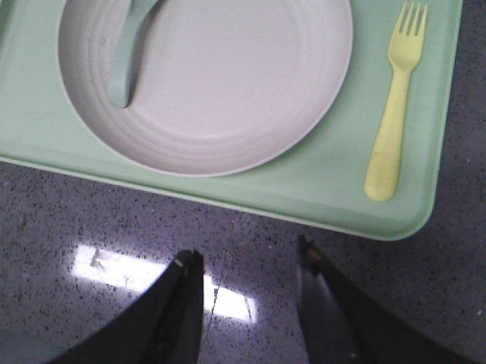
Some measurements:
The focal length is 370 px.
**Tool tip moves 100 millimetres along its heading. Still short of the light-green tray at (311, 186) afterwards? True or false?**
true

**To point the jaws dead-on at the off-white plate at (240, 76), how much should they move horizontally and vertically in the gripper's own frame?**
0.5 centimetres left and 3.8 centimetres up

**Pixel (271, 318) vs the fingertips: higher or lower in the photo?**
lower

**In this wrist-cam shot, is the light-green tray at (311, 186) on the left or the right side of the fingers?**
right

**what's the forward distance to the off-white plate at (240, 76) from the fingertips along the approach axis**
about 21.7 centimetres

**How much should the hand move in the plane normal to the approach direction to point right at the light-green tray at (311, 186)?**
5.1 centimetres right and 4.0 centimetres down

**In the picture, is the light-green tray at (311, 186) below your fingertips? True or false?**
false

